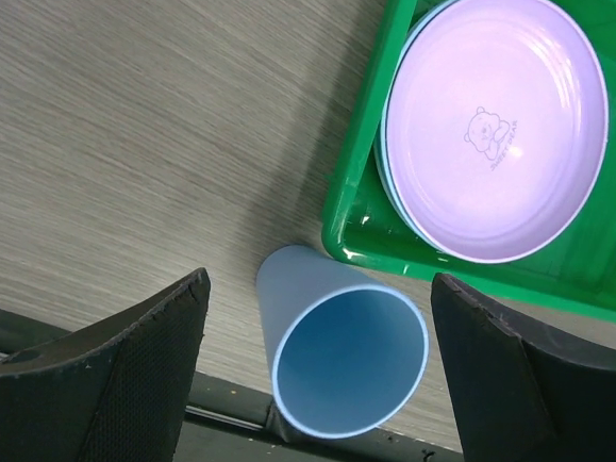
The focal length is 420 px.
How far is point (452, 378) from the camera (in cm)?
12.6
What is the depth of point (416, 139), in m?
0.314
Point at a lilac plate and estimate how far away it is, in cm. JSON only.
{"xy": [497, 131], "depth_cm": 35.2}
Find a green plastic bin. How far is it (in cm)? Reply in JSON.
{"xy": [605, 269], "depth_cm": 44.7}
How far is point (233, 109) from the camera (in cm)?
28.8
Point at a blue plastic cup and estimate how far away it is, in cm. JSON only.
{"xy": [346, 337], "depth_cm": 28.0}
